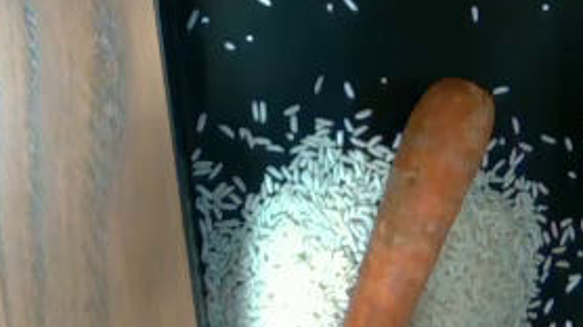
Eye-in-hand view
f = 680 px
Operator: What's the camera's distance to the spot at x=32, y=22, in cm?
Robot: 20.8 cm
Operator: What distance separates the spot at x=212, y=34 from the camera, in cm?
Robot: 22.2 cm
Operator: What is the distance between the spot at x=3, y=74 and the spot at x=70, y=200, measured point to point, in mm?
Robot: 46 mm
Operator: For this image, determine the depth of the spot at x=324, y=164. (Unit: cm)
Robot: 24.2 cm
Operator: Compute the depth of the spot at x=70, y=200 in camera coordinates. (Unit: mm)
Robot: 223 mm
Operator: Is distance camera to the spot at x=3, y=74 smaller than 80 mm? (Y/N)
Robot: N
